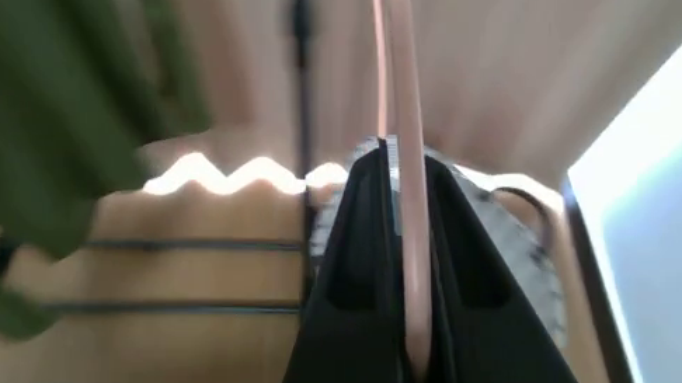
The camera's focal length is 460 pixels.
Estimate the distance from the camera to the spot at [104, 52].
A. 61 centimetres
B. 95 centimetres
A. 61 centimetres

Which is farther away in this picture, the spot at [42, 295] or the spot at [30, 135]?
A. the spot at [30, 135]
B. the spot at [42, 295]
B. the spot at [42, 295]

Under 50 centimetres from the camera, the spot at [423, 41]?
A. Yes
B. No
B. No

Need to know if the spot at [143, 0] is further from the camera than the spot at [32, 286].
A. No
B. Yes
A. No

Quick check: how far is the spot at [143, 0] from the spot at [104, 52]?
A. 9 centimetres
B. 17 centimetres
A. 9 centimetres

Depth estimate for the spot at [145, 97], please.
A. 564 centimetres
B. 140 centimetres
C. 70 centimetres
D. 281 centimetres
C. 70 centimetres

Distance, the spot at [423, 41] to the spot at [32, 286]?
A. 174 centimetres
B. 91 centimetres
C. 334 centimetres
B. 91 centimetres

